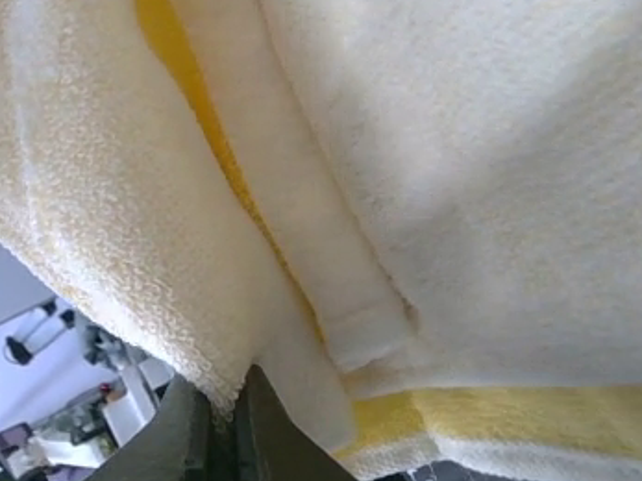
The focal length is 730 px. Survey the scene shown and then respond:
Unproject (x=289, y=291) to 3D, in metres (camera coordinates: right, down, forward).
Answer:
(-0.006, 0.010, 0.137)

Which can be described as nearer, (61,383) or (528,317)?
(528,317)

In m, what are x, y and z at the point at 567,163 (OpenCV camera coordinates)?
(0.028, -0.009, 0.088)

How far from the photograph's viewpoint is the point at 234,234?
0.414ft

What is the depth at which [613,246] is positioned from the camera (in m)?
0.088

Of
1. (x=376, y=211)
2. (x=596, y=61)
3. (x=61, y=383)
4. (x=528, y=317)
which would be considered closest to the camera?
(x=596, y=61)

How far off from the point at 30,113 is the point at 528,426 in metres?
0.098

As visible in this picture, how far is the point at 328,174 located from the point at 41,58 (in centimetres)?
5.5

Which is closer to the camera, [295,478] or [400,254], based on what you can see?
[295,478]

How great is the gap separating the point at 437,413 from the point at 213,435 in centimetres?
6.1

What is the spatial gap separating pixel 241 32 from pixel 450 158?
50 mm

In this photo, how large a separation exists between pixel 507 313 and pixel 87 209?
0.067 metres

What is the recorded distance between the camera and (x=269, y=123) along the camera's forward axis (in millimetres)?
136

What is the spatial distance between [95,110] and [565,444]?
92 millimetres

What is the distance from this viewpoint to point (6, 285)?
8.710 feet

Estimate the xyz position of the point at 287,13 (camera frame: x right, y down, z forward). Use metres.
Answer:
(-0.006, -0.039, 0.127)

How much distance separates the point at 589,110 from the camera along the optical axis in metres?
0.081

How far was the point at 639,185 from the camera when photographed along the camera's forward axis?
0.080 m

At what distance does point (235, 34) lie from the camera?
5.27 inches

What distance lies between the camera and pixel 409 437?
0.151 metres

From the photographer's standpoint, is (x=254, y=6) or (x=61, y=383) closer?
(x=254, y=6)

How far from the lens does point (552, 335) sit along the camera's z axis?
10.6cm

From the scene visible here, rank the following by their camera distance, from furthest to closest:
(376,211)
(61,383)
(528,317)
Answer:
(61,383) → (376,211) → (528,317)
